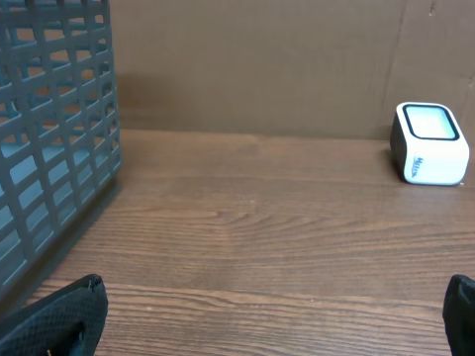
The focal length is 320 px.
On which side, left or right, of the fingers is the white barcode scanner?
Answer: Right.
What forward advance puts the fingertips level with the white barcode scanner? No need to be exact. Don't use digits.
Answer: Thirty-six centimetres.
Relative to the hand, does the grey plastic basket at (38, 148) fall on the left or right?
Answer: Left.
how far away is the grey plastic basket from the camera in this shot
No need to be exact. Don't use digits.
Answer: Twenty-five centimetres.
